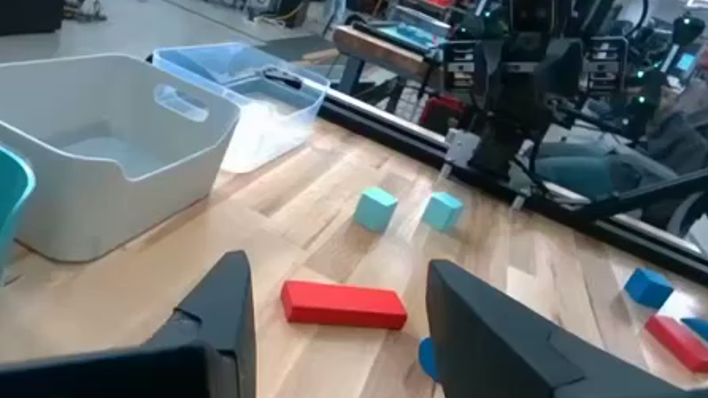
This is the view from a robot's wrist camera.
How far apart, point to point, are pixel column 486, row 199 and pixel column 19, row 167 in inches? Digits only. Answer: 22.1
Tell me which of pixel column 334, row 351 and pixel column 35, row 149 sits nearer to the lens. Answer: pixel column 35, row 149
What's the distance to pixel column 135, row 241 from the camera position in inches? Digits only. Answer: 14.1
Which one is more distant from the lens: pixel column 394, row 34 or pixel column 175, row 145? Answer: pixel column 394, row 34
